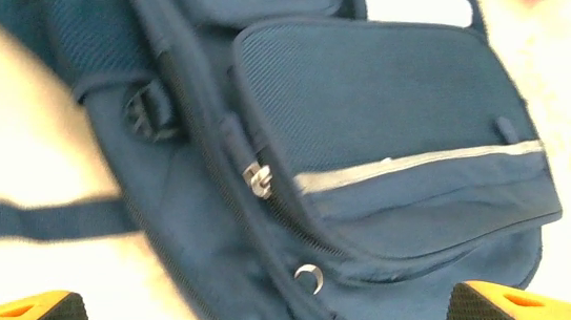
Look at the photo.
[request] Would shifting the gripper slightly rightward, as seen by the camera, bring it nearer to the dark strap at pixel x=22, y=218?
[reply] no
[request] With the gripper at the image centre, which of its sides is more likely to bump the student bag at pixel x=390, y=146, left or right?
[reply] right
